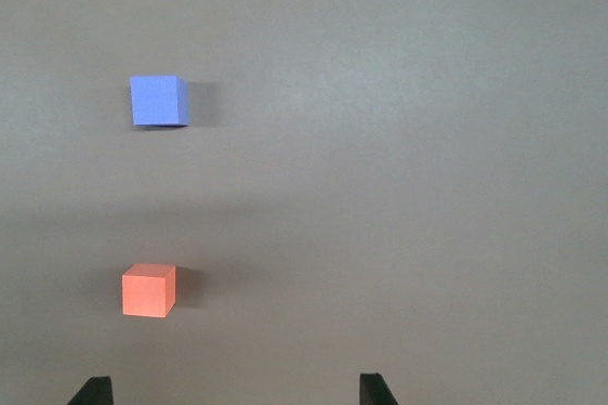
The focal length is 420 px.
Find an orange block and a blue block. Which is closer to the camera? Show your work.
Orange block: at (147, 282), depth ~ 59.4 cm
Blue block: at (159, 96), depth ~ 53.0 cm
Comparison: 53.0 < 59.4
Closer to the camera: blue block
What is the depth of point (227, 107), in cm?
59.3
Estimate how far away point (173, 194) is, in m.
0.625
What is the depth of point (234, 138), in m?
0.602
